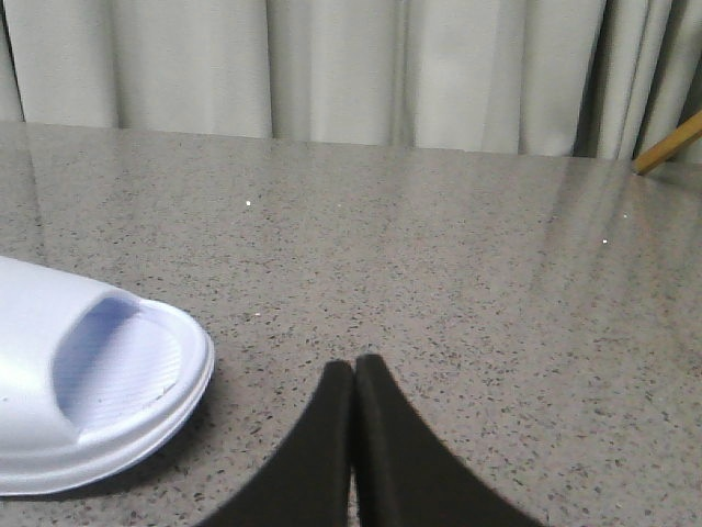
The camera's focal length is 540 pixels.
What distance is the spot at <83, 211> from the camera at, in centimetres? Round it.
Maybe 39 cm.
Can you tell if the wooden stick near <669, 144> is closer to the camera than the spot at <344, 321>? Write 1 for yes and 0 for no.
0
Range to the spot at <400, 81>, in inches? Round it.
The camera is 24 in from the spot at <400, 81>.
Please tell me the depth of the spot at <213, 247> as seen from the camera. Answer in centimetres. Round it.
Somewhere near 35 cm.
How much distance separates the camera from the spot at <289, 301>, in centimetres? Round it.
Roughly 30 cm from the viewpoint.
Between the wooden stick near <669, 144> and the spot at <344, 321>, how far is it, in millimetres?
Approximately 436 mm.
